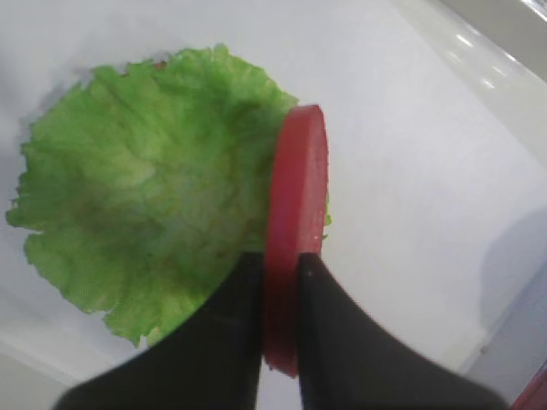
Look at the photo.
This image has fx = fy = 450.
Q: distance between the red tomato slice seen at (296, 210) and the spot at pixel (355, 80) in meters? Answer: 0.103 meters
Okay, the red tomato slice seen at (296, 210) versus the spot at pixel (23, 368): which one's closer to the camera? Answer: The red tomato slice seen at (296, 210)
What distance separates the spot at pixel (36, 146) from the camera in meters? Answer: 0.164 meters
Let me know the depth of the spot at pixel (355, 80). Report lengths in meters. Answer: 0.188 meters
